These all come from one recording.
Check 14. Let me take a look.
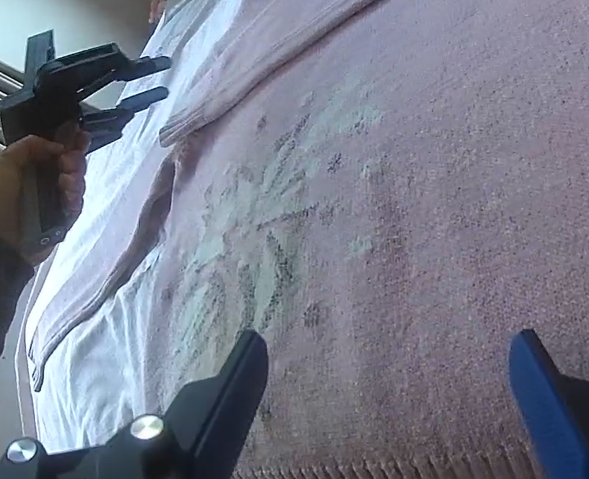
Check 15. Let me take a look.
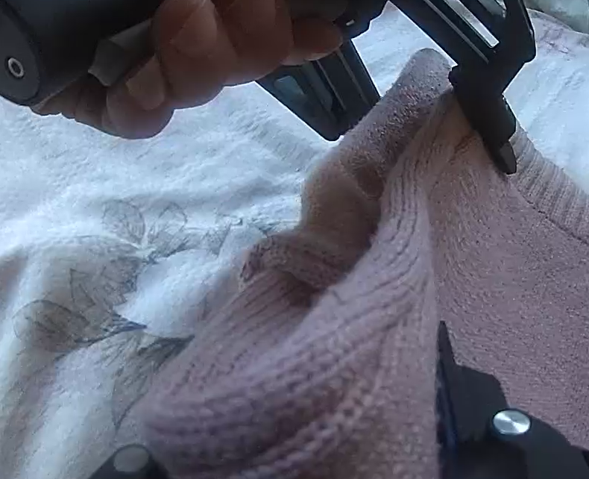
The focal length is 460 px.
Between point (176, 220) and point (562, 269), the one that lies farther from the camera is point (176, 220).
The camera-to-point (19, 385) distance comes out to 15.5 centimetres.
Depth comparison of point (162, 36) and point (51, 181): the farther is point (51, 181).
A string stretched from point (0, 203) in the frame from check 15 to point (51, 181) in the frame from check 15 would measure 3.2 centimetres.
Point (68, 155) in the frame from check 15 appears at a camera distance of 23.9 centimetres.
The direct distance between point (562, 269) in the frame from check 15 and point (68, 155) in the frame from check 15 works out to 27.1 centimetres.
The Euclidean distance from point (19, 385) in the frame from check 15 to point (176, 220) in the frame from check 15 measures 11.2 centimetres.
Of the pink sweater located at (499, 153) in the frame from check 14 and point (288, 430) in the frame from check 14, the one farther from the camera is point (288, 430) in the frame from check 14.
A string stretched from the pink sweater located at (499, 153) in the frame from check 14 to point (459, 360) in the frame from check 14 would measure 8.8 centimetres.
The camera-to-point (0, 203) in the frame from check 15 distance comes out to 20.7 centimetres.
